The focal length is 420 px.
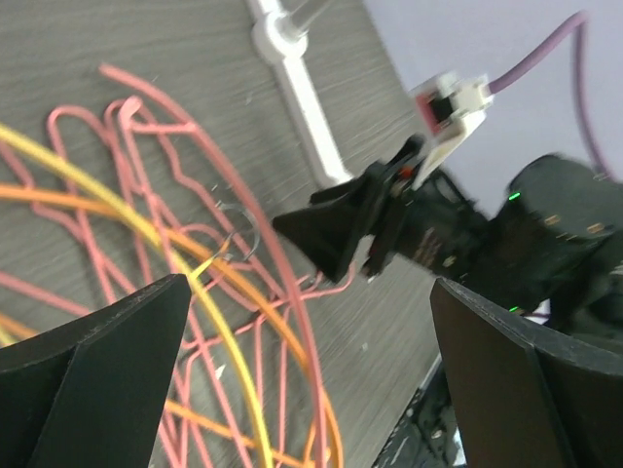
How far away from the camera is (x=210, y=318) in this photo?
1.080 feet

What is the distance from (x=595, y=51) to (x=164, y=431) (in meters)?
0.67

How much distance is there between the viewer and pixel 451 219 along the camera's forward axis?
0.980 ft

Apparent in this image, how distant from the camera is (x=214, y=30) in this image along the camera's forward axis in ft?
1.43

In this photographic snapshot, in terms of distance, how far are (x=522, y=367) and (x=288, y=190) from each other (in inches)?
15.02

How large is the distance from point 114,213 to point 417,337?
0.40 metres

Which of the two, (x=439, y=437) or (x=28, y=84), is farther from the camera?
(x=439, y=437)

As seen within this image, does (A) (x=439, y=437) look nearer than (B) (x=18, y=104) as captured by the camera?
No

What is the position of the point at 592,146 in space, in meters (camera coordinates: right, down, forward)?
(0.407, -0.126, 0.602)

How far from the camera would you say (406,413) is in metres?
0.49

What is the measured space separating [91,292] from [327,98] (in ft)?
1.20

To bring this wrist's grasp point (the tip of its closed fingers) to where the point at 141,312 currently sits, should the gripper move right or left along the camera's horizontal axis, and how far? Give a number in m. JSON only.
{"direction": "left", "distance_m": 0.043}

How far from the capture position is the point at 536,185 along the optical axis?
23.3 cm

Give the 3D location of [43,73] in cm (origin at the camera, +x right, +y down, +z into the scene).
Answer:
(-19.8, -11.8, 31.0)

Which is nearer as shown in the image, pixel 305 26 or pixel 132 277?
pixel 132 277

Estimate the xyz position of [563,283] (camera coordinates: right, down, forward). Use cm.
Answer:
(16.5, 3.2, 27.3)

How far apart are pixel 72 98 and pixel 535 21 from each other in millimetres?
588

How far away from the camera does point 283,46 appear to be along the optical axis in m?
0.46

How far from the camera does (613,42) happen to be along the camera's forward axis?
54.0 centimetres

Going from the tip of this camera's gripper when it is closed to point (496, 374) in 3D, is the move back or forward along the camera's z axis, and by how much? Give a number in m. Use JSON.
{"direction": "back", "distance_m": 0.054}

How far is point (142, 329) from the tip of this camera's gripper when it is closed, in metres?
0.06

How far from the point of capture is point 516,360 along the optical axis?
0.283 feet

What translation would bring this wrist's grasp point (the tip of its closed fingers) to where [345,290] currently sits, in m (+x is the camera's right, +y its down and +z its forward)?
(0.039, 0.044, 0.325)

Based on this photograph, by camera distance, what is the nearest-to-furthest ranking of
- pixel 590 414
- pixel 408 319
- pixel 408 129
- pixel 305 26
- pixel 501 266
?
pixel 590 414
pixel 501 266
pixel 305 26
pixel 408 319
pixel 408 129

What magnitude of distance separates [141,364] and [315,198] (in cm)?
31.1

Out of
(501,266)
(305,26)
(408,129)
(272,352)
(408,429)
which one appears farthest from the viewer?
(408,129)

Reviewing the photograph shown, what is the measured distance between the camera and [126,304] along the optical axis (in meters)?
0.11
